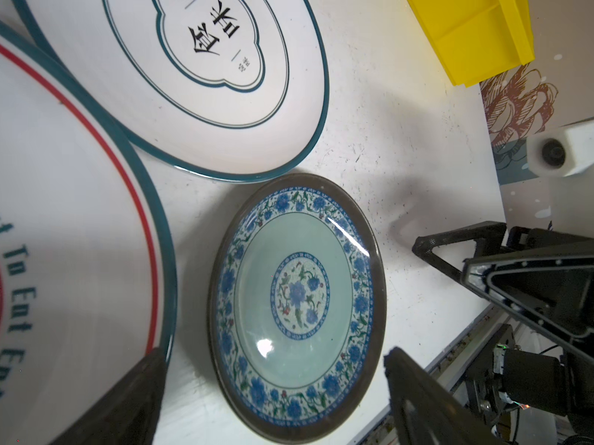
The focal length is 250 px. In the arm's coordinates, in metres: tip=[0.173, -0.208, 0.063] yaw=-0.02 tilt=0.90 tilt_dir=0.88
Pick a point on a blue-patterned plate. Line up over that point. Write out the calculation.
Blue-patterned plate: pixel (299, 295)
Spot straight below the gripper: (226, 337)
Error right in the image ≈ 0.059 m
Error up in the image ≈ 0.015 m
Image right, in the arm's axes = (cos(yaw), sin(yaw)) = (cos(-0.02), sin(-0.02)) = (1.000, -0.020)
Image up, in the arm's axes = (-sin(yaw), cos(yaw)) = (0.020, 1.000)
Move = error right · image right + error up · image up = 0.059 · (1.000, -0.020) + 0.015 · (0.020, 1.000) = (0.059, 0.014) m
Goal = tip + move = (0.173, -0.208) + (0.059, 0.014) = (0.232, -0.194) m
Distance to move = √(0.059² + 0.014²) = 0.061 m
Lined up before moving (within 0.02 m)? 0.061 ≥ 0.02, so no
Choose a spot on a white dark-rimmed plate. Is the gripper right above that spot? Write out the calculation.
White dark-rimmed plate: pixel (49, 277)
Spot straight below the gripper: (226, 337)
Error right in the image ≈ -0.072 m
Error up in the image ≈ 0.030 m
Image right, in the arm's axes = (cos(yaw), sin(yaw)) = (cos(-0.02), sin(-0.02)) = (1.000, -0.020)
Image up, in the arm's axes = (-sin(yaw), cos(yaw)) = (0.020, 1.000)
Move = error right · image right + error up · image up = -0.072 · (1.000, -0.020) + 0.030 · (0.020, 1.000) = (-0.071, 0.031) m
Goal = tip + move = (0.173, -0.208) + (-0.071, 0.031) = (0.102, -0.177) m
Distance to move = √((-0.071)² + 0.031²) = 0.077 m
Lined up (within 0.02 m)? 0.077 ≥ 0.02, so no
